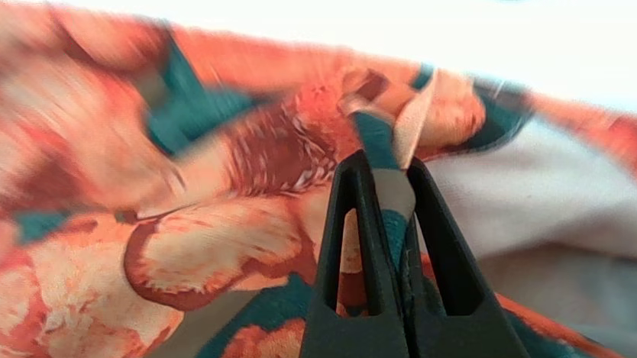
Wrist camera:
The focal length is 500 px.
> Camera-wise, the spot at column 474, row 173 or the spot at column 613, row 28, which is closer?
spot at column 474, row 173
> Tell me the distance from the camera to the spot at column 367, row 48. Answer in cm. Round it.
21
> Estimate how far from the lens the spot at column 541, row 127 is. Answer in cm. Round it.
18
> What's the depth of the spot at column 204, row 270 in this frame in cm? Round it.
15
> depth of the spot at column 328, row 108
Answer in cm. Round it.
17
